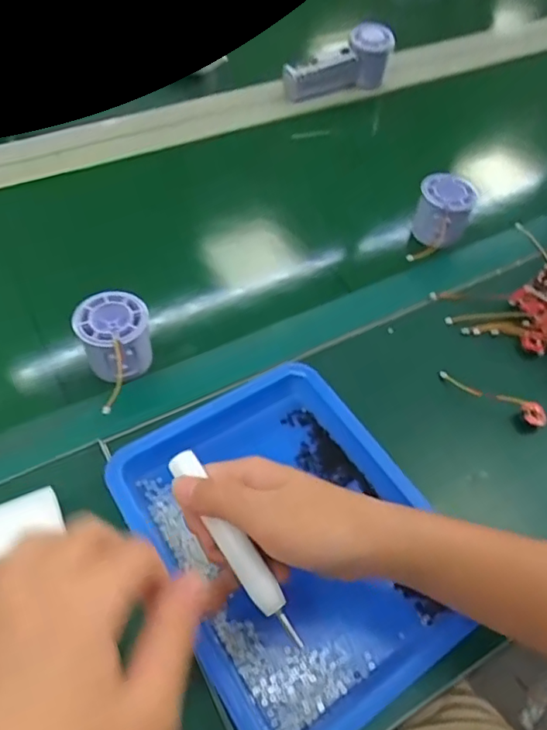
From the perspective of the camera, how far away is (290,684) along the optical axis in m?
0.324

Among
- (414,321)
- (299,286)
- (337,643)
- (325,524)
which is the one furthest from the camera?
(414,321)

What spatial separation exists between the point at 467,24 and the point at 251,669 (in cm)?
159.1

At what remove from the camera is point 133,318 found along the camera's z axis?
43.4 centimetres

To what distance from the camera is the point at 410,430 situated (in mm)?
677

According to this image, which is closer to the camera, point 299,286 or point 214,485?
point 214,485

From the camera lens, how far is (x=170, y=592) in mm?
213

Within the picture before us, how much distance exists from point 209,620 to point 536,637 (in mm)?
186

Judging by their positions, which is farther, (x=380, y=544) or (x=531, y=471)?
(x=531, y=471)

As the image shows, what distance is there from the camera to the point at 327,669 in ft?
1.083

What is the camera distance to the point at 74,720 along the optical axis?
0.169 meters

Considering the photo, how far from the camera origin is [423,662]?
34.1 centimetres

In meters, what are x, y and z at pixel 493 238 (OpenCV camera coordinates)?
(0.239, -0.137, 0.600)

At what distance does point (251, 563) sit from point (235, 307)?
27.8 cm

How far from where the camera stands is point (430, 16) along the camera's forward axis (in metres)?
1.305

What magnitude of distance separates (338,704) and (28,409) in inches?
11.94

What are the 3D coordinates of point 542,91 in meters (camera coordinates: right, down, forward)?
(0.688, -0.700, 1.414)

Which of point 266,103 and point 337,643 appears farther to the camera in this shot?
point 266,103

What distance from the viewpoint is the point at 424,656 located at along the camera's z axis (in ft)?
1.124

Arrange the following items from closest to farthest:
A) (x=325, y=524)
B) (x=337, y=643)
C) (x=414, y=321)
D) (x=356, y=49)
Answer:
1. (x=325, y=524)
2. (x=337, y=643)
3. (x=414, y=321)
4. (x=356, y=49)

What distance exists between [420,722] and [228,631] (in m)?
0.272

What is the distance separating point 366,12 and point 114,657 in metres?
1.561

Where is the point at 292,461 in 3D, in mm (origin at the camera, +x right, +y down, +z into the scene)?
(14, 71, 409)
